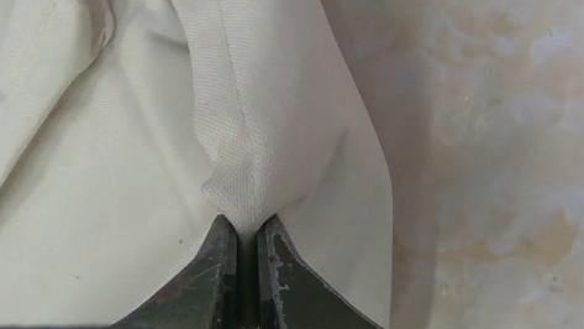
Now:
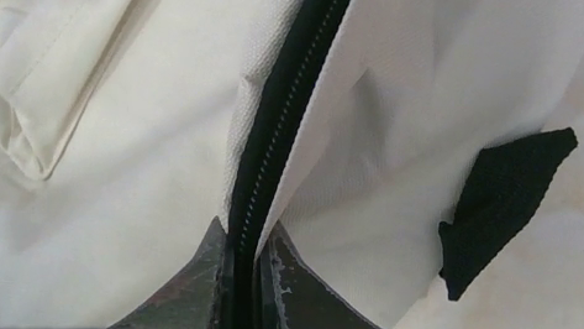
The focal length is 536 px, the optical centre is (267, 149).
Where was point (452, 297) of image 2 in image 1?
out of view
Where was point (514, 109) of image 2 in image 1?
out of view
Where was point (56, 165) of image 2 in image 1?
out of view
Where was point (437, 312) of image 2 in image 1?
out of view
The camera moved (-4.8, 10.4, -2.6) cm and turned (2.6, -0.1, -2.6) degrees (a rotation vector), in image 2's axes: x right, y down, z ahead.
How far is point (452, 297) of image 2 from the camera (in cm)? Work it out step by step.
Same point in image 1: out of view, so can't triangulate
Depth by eye ≈ 23.2 cm
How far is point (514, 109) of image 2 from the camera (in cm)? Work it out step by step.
Same point in image 1: out of view, so can't triangulate
Depth by eye ≈ 21.4 cm
